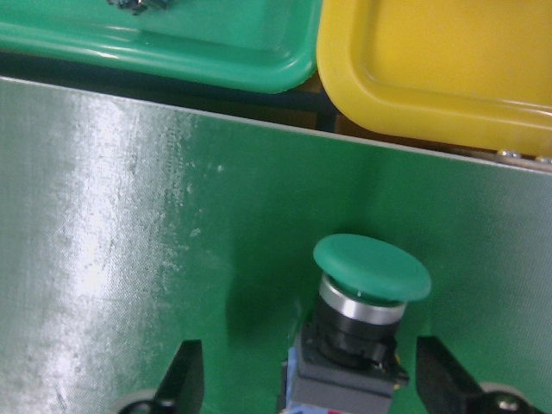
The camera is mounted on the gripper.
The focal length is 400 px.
green-capped button in frame	Yes
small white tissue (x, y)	Not found
